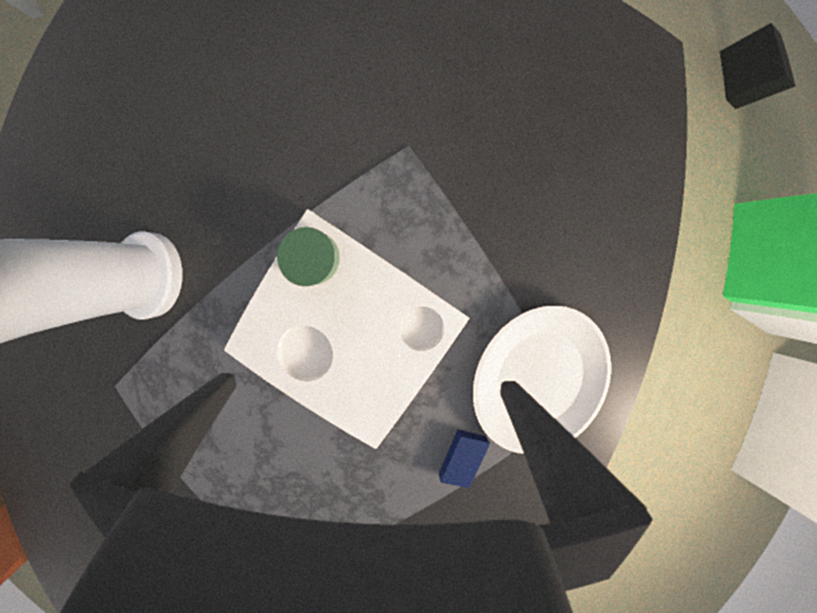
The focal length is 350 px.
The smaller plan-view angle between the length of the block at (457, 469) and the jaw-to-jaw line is 72°.
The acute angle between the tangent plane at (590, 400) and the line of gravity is 59°.
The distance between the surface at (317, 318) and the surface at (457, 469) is 202 mm.
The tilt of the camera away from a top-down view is 7°.
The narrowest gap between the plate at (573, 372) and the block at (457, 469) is 4 mm.
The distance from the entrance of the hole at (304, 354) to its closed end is 13 mm.
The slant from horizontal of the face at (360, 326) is 0°.
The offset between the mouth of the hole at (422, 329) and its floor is 12 mm.
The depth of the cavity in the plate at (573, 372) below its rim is 14 mm.
